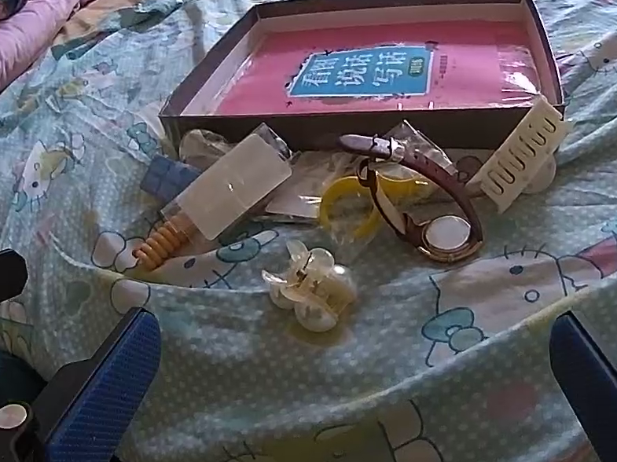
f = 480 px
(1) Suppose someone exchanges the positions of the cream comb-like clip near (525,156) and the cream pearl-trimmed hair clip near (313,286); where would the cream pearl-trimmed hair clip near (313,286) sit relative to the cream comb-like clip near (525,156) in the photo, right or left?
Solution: right
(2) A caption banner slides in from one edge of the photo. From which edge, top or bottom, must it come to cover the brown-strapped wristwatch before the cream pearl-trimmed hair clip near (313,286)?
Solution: top
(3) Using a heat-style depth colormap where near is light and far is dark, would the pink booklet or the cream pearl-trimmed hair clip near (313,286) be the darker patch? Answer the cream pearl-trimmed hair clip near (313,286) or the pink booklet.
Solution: the pink booklet
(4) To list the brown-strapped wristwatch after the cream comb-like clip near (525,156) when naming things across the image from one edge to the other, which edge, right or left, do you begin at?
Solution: right
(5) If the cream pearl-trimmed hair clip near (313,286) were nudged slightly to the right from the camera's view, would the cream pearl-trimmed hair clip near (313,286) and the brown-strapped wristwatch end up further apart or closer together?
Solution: closer together
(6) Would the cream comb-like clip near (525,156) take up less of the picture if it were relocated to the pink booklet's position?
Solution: yes
